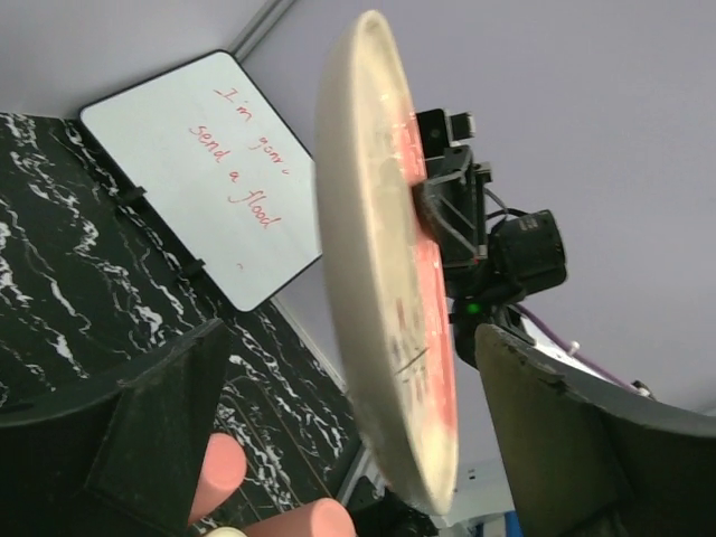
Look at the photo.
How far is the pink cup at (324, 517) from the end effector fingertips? 13.5 in in a straight line.
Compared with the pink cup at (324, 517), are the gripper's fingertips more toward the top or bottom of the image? The gripper's fingertips are closer to the top edge than the pink cup at (324, 517).
